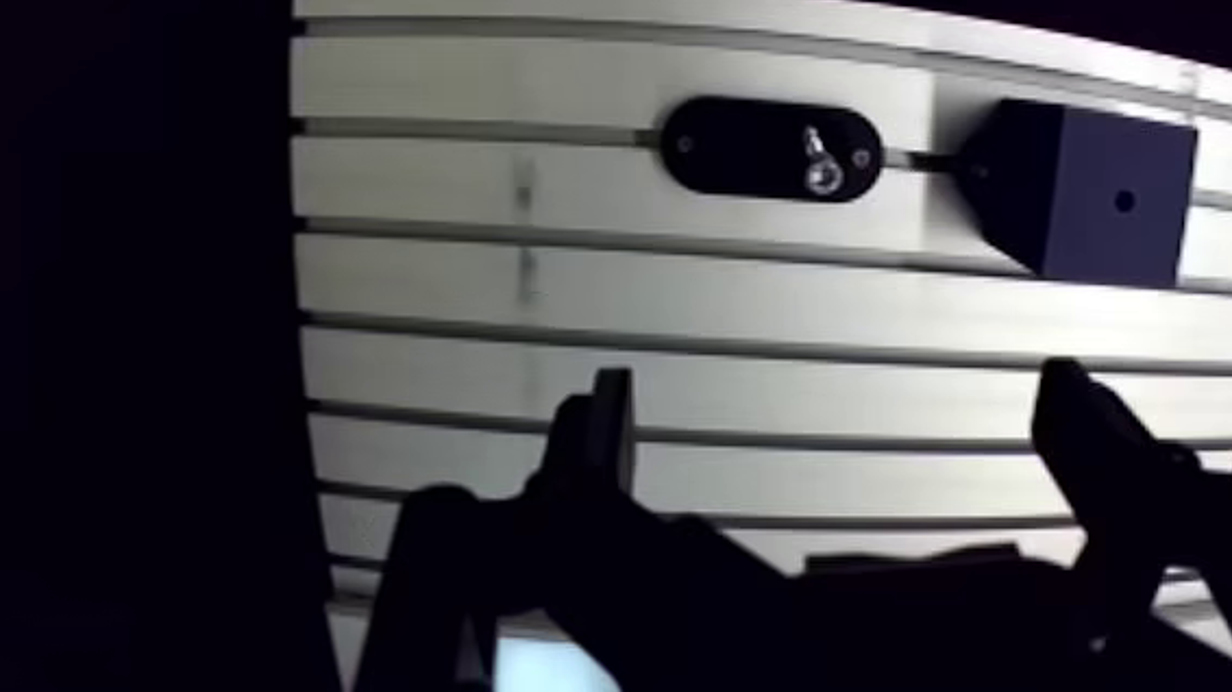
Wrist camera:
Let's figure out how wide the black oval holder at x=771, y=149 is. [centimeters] 4.4cm.
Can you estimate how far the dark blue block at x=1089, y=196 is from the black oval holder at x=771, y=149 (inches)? 5.7in.
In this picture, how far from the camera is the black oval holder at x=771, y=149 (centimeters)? 38.0cm.
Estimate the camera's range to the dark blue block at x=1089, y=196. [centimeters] 32.9cm.
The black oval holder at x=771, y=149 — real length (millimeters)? 106mm.
